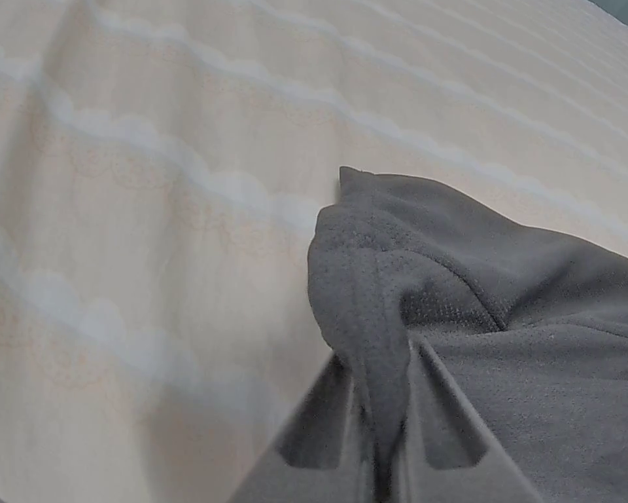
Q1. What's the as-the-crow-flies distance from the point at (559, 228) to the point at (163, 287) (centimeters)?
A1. 21.9 centimeters.

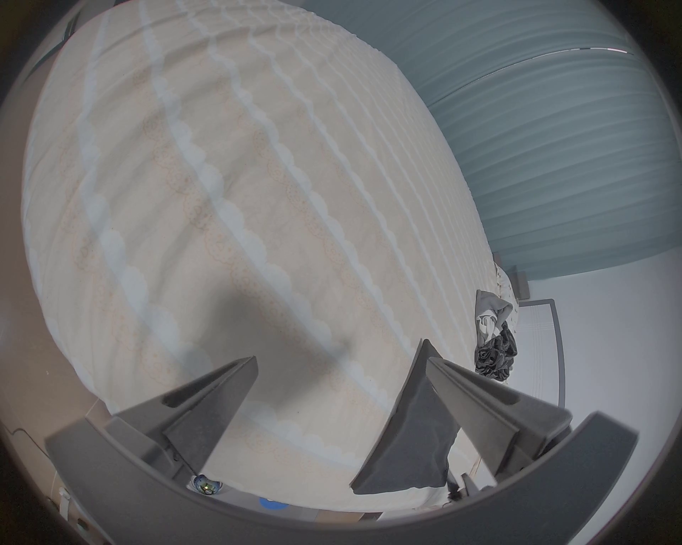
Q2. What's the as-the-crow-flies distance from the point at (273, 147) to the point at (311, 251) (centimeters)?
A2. 10.4 centimeters.

